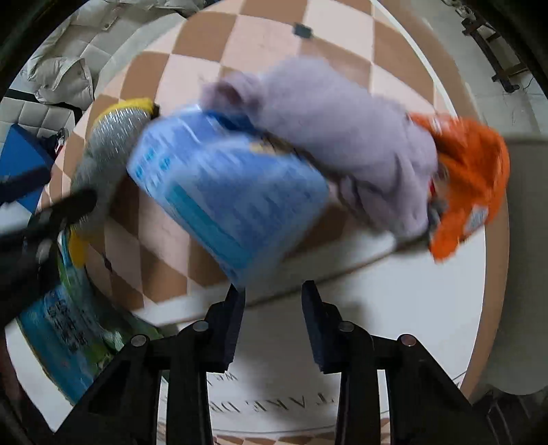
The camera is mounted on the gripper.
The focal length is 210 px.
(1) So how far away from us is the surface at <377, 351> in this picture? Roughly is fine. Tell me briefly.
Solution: Looks like 6 cm.
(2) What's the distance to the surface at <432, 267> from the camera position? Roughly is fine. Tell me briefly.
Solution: I'd say 12 cm.
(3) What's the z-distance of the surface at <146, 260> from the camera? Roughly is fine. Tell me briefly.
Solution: The depth is 15 cm.
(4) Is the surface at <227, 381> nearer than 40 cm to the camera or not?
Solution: yes
